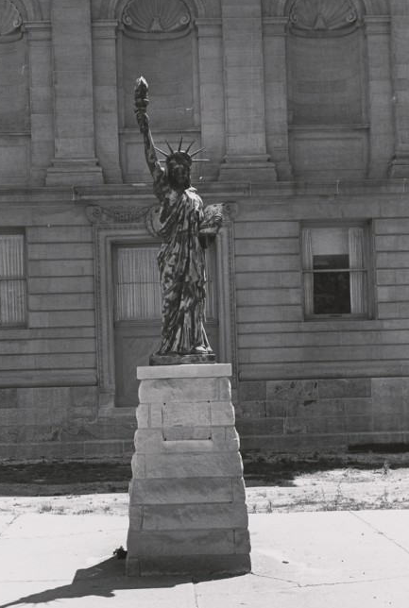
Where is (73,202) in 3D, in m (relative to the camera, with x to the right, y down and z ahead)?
(-3.23, -2.49, 22.15)

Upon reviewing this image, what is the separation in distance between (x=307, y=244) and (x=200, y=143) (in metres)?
3.74

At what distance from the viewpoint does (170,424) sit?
8860 mm

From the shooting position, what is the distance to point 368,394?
22228 mm

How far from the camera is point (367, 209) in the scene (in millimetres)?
22725

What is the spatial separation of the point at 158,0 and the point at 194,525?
58.3ft

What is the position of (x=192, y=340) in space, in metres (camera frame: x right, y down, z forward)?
(-0.13, 0.38, 9.39)

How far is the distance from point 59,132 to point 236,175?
4534mm

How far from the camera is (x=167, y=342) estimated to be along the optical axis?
9407 millimetres

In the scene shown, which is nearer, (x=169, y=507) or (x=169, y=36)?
(x=169, y=507)

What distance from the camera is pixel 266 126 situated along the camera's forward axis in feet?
74.9

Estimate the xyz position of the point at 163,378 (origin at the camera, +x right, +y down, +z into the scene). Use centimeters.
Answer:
(-41, 74, 893)

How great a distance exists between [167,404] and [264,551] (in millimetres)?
2113

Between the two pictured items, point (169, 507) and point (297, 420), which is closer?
point (169, 507)

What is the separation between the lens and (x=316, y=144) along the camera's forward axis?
2324cm

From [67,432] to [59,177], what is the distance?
6.29 m

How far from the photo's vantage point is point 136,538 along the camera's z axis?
863cm

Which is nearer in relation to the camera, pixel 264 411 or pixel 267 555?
pixel 267 555

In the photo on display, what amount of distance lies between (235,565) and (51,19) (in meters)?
17.6

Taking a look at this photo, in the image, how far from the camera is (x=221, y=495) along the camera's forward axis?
8.74 m

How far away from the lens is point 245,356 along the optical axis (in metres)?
22.2
